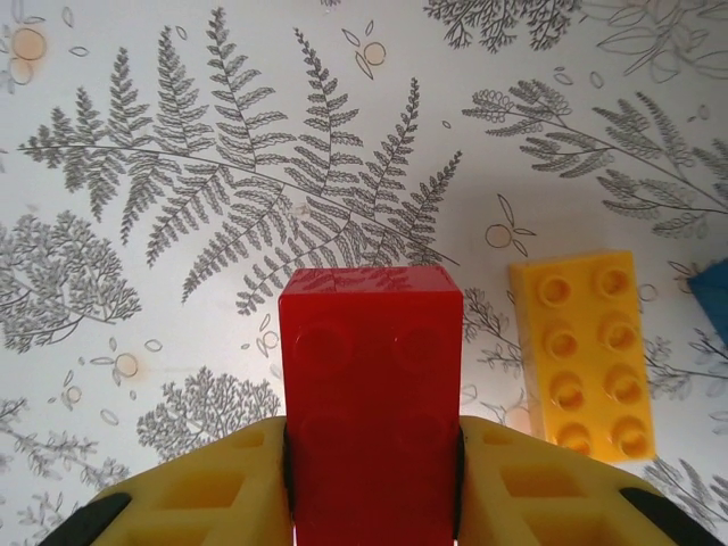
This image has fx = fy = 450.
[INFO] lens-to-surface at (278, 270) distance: 15.8 cm
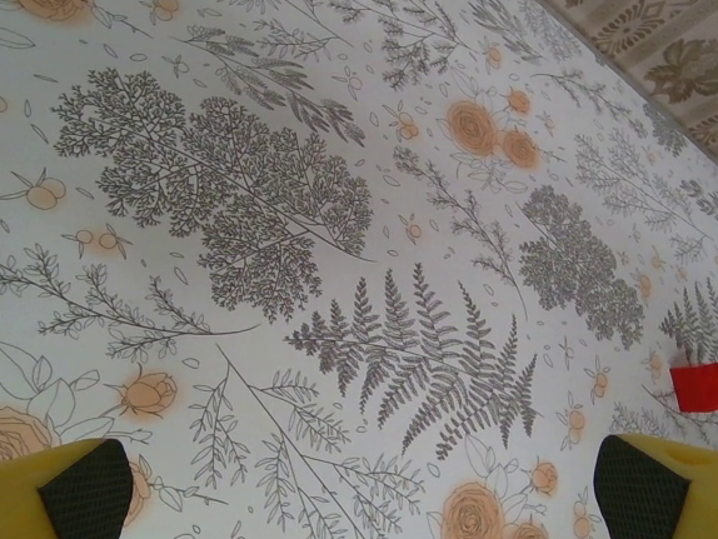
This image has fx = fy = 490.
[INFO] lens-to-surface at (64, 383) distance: 18.7 cm
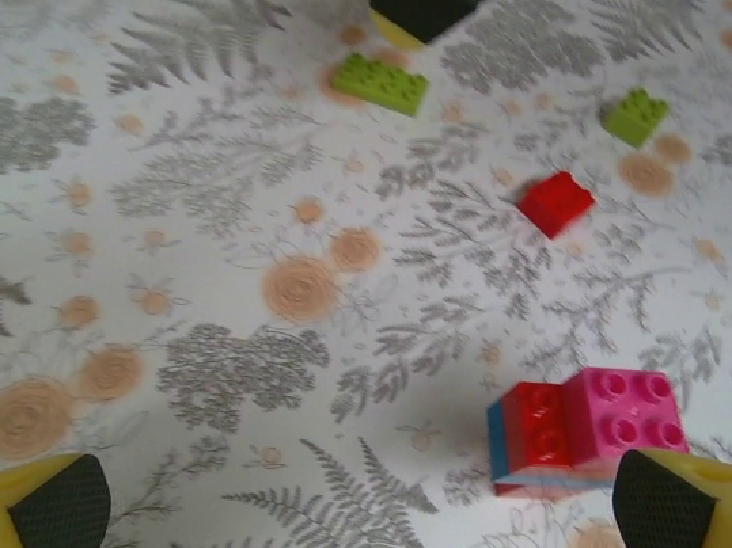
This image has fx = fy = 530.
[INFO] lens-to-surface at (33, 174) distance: 31.0 cm
